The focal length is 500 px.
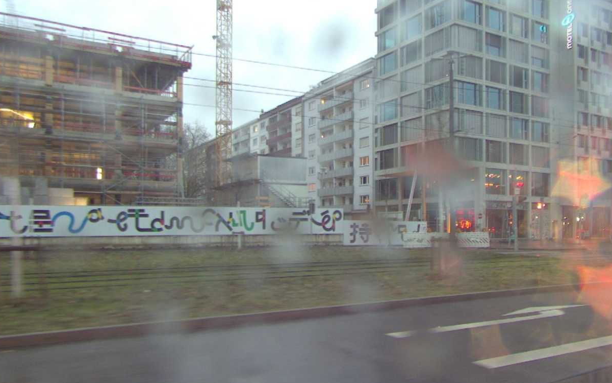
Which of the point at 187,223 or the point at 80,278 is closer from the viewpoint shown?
the point at 80,278

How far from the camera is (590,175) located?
67.9m

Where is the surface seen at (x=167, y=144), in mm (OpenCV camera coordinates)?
(-12408, -3976, 44888)

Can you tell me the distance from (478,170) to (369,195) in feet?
69.9

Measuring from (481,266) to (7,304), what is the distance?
13362 mm

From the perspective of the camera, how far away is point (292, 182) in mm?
55409

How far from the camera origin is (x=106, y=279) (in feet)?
42.1

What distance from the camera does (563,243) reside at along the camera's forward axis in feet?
97.4

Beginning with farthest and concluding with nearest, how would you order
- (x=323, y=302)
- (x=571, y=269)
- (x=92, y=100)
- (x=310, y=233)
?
1. (x=92, y=100)
2. (x=310, y=233)
3. (x=571, y=269)
4. (x=323, y=302)

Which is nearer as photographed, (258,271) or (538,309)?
(538,309)

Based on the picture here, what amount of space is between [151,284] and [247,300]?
473 cm

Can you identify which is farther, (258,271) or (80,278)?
(258,271)

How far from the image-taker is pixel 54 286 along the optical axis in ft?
37.3

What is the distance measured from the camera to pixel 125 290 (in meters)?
10.5

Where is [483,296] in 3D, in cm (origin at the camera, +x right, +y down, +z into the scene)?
(338, 193, 957)

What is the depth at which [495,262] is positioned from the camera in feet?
57.3

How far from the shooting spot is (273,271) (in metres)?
15.0

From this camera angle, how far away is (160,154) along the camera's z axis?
50545 millimetres

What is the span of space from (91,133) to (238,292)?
1466 inches

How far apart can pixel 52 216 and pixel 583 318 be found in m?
33.5

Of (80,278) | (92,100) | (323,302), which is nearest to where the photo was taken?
(323,302)

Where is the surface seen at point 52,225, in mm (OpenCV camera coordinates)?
(-17060, 2224, 33410)

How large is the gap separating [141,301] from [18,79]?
4.13 metres
